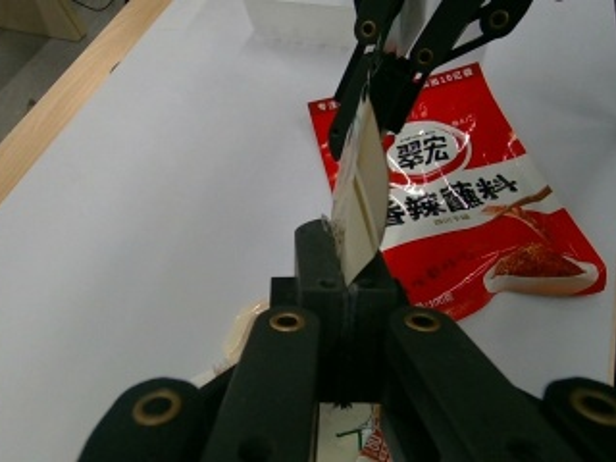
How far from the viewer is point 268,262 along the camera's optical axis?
319 millimetres

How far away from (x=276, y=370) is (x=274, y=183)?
30.0 centimetres

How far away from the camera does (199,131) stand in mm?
393

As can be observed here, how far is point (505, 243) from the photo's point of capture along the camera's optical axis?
0.279m

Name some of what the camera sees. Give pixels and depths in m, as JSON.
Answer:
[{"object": "glossy red packet", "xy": [464, 206], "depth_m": 0.318}]

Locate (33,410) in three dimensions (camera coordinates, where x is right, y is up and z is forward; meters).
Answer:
(-0.192, -0.126, 0.281)

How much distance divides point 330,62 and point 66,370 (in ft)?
1.176

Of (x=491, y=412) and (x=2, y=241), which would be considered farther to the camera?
(x=2, y=241)

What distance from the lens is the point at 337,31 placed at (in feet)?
1.366

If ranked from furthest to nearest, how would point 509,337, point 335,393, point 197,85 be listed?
point 197,85 → point 509,337 → point 335,393

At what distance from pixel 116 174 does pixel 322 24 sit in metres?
0.247

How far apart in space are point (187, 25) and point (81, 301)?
1.100ft

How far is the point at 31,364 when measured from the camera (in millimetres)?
297

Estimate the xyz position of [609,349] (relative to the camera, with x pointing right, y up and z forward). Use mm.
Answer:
(186, -73, 266)

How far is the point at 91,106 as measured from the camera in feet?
1.400

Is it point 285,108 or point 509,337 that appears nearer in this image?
point 509,337

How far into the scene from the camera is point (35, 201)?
0.372m

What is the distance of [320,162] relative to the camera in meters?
0.360
